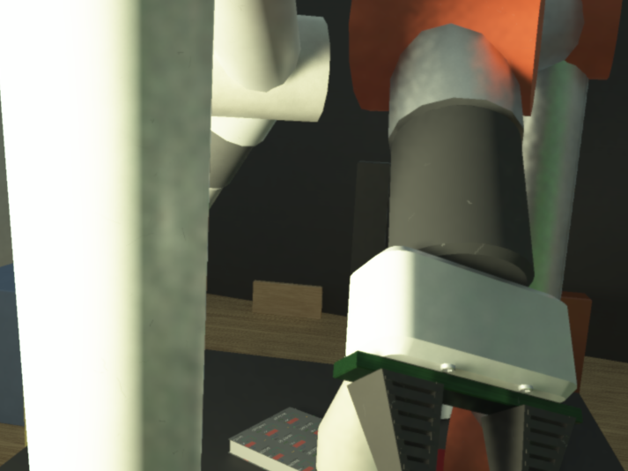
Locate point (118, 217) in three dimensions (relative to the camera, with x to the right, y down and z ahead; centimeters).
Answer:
(-6.9, -0.6, 22.0)

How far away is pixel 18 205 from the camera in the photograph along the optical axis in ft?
0.742

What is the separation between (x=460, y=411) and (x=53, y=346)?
1.232ft

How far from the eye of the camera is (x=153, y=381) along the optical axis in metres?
0.247

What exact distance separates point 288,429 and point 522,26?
756mm

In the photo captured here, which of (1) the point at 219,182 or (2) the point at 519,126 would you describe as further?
(1) the point at 219,182

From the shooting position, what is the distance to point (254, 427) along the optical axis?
920 millimetres

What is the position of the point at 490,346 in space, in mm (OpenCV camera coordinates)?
(62, 39, 220)

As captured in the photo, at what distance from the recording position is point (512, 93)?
0.274 m

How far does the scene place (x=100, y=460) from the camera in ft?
0.815

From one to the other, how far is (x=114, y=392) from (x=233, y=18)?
0.297 m

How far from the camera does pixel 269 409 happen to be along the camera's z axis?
103.0cm

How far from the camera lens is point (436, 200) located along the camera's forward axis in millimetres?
242

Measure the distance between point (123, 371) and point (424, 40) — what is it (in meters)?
0.194

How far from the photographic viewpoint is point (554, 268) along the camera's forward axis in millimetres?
472

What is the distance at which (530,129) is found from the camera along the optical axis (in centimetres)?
45.1

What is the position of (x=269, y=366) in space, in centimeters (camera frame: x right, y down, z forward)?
(-8.8, 25.6, 121.8)

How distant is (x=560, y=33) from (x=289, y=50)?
229mm

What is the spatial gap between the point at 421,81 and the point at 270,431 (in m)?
0.735
